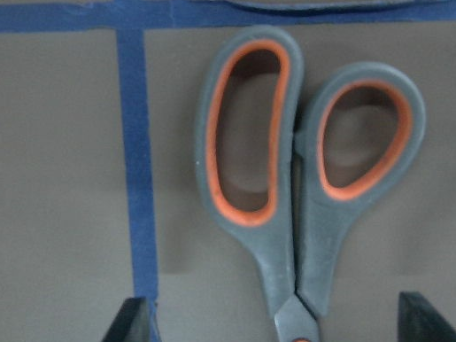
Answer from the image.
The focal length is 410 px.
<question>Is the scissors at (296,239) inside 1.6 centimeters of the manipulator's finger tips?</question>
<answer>no</answer>
